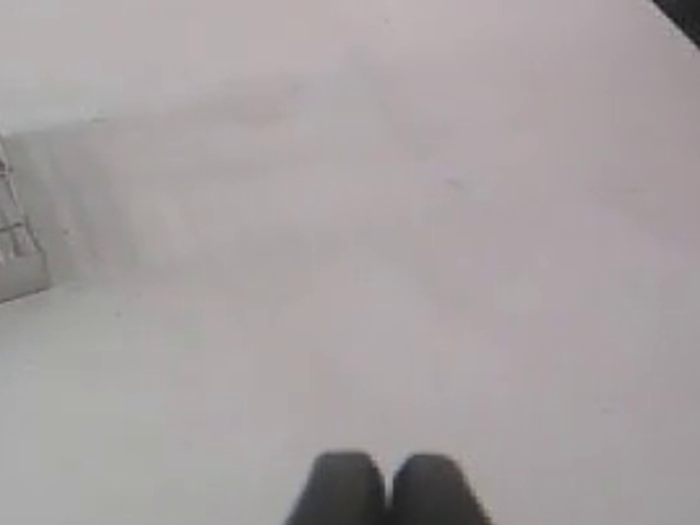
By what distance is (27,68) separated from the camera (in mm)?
536

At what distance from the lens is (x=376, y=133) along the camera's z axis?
481 millimetres

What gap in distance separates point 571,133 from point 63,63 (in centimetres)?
21.6

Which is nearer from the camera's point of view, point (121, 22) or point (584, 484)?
point (584, 484)

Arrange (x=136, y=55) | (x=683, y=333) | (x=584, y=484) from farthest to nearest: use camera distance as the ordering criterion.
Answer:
(x=136, y=55)
(x=683, y=333)
(x=584, y=484)

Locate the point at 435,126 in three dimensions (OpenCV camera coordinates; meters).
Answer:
(0.033, -0.052, 0.483)

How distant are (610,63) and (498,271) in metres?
0.150

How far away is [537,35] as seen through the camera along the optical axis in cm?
54.0

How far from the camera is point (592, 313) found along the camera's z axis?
1.267ft

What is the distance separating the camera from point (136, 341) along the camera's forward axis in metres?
0.385

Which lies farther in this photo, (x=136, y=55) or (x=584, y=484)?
(x=136, y=55)

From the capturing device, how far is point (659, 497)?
325mm

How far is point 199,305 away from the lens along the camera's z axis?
1.313ft

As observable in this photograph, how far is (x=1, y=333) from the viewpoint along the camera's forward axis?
39.2cm

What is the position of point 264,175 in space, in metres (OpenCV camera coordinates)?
(-0.031, -0.032, 0.461)

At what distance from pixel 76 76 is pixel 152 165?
81 millimetres

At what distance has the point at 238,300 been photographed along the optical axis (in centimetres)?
40.2

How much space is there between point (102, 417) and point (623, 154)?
211 millimetres

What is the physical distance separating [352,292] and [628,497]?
114mm

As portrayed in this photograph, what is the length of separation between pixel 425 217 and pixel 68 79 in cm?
17.9

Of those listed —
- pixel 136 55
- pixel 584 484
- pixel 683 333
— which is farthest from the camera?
pixel 136 55

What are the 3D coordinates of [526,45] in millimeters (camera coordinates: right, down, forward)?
(74, -91, 532)

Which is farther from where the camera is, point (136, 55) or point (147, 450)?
point (136, 55)
